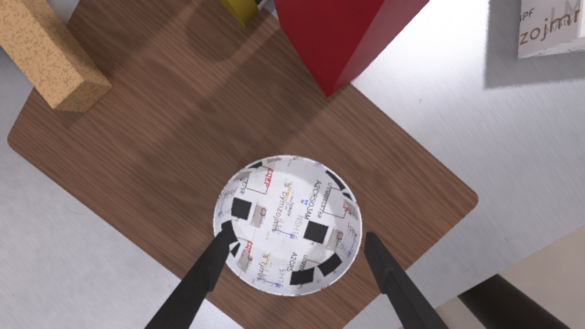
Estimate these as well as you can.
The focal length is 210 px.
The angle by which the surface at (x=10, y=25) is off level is 0°.
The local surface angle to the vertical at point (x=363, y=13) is 0°.
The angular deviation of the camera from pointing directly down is 10°.
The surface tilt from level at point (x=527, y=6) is 90°.
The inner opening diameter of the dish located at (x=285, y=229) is 12.6 cm.
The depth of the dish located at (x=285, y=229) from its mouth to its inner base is 2.5 cm.
